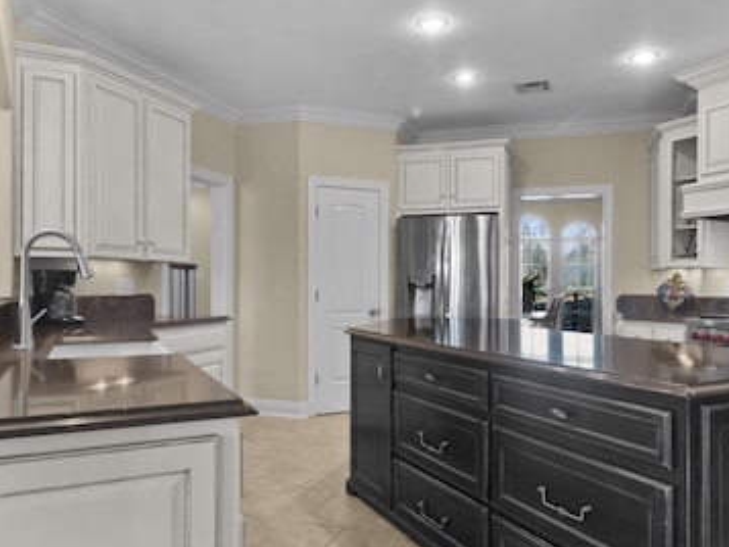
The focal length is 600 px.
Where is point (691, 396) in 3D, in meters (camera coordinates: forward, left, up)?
(1.41, -0.79, -0.30)

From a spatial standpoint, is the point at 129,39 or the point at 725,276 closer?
the point at 129,39

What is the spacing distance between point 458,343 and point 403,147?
338 centimetres

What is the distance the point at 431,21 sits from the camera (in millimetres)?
3386

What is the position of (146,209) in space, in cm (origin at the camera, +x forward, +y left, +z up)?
(376, 134, 40)

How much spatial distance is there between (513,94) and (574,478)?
3.64 m

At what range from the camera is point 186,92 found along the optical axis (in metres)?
4.64

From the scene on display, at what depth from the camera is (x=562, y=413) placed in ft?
5.83

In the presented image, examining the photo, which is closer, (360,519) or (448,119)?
(360,519)

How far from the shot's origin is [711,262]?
13.9ft

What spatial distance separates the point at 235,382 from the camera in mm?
5196

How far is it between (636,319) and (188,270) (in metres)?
3.37

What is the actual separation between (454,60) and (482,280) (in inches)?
73.3

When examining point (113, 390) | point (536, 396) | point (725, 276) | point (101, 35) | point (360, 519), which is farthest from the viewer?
point (725, 276)

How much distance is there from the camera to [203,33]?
3624 mm

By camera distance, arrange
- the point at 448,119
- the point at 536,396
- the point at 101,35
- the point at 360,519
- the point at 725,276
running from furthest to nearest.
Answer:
the point at 448,119 → the point at 725,276 → the point at 101,35 → the point at 360,519 → the point at 536,396

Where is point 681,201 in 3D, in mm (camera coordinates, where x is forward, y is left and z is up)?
(4561, -2470, 564)

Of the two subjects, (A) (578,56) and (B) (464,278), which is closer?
(A) (578,56)

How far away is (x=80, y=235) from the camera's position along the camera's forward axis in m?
3.30

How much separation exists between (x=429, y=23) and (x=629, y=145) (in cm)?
274

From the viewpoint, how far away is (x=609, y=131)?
5335 millimetres

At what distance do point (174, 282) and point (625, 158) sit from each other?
3965mm

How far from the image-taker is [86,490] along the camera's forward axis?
108cm
